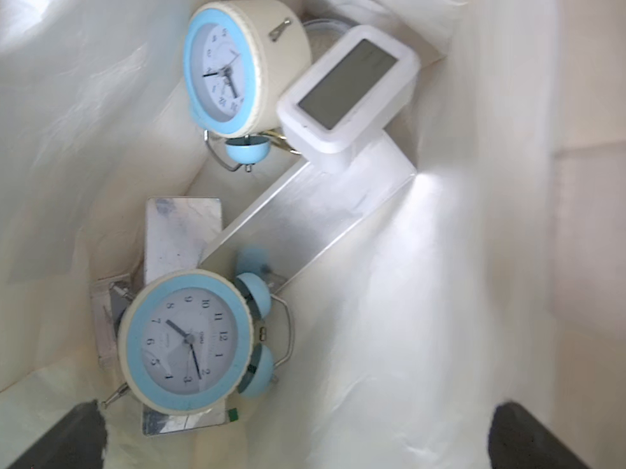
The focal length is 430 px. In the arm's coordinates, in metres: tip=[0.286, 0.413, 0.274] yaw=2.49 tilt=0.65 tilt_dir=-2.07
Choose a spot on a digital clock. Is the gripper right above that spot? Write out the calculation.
Digital clock: pixel (350, 88)
Going straight down, the gripper lands at: (332, 323)
Error right in the picture ≈ 0.013 m
Error up in the picture ≈ 0.135 m
Picture right, in the arm's axes = (cos(yaw), sin(yaw)) = (cos(2.49), sin(2.49)) = (-0.795, 0.606)
Picture up, in the arm's axes = (-sin(yaw), cos(yaw)) = (-0.606, -0.795)
Move = error right · picture right + error up · picture up = 0.013 · (-0.795, 0.606) + 0.135 · (-0.606, -0.795) = (-0.092, -0.099) m
Goal = tip + move = (0.286, 0.413) + (-0.092, -0.099) = (0.194, 0.314) m
Distance to move = √((-0.092)² + (-0.099)²) = 0.135 m
Lined up (within 0.02 m)? 0.135 ≥ 0.02, so no
